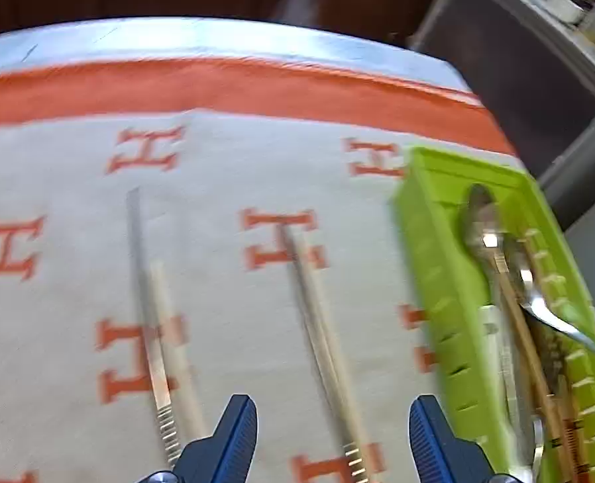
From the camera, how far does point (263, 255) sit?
23.7 centimetres

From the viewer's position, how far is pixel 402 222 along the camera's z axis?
277mm

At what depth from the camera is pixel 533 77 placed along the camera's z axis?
0.646m

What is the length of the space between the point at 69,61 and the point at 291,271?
0.301 m

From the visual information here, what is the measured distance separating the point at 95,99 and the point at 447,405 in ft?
1.097

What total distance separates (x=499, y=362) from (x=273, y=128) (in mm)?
230

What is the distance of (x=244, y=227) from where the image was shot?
245mm

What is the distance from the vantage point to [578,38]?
59.4cm

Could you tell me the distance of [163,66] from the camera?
32.8 centimetres

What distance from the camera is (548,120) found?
62.5cm

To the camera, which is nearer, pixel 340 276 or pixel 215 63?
pixel 340 276

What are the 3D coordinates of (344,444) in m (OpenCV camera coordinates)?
(0.022, 0.100, 0.182)

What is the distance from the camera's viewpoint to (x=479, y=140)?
0.384 metres

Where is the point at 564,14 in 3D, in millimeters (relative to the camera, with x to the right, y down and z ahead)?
(509, -485, 593)

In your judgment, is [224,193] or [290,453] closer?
[290,453]

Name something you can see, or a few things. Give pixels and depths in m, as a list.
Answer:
- lime green utensil tray (419, 227): 0.250 m

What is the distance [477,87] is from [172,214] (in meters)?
0.789

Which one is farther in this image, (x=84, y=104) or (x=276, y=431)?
(x=84, y=104)
